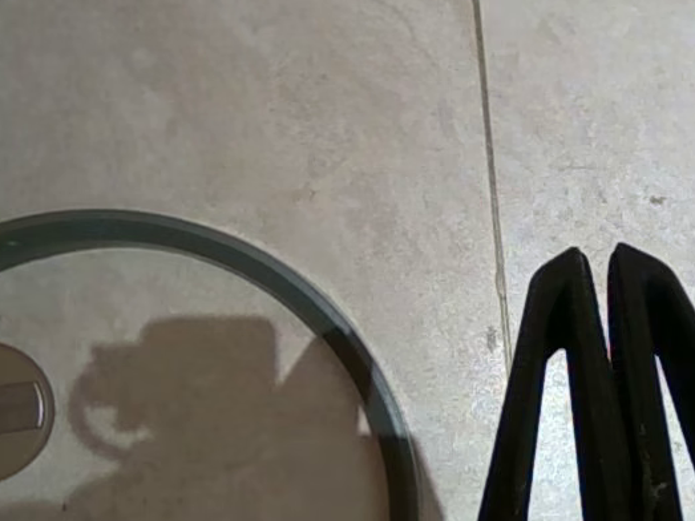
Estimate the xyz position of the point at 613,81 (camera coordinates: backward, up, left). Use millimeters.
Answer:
(-393, 85, -124)

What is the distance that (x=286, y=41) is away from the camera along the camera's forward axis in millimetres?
401

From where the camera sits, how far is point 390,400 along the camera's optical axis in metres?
0.378

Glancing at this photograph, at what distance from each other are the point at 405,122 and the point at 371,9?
0.176ft

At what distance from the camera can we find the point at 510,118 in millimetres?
393

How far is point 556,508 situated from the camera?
0.365 metres

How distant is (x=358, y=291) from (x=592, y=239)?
109mm

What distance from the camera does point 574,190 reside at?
0.387m

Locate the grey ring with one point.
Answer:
(59, 226)

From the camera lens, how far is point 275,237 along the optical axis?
1.279 ft

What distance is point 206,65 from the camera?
0.401m

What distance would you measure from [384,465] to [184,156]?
0.160 metres

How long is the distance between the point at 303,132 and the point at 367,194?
1.54 inches

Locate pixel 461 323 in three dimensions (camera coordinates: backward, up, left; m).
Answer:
(-0.381, -0.028, -0.051)

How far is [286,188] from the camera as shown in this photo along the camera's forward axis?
1.289ft
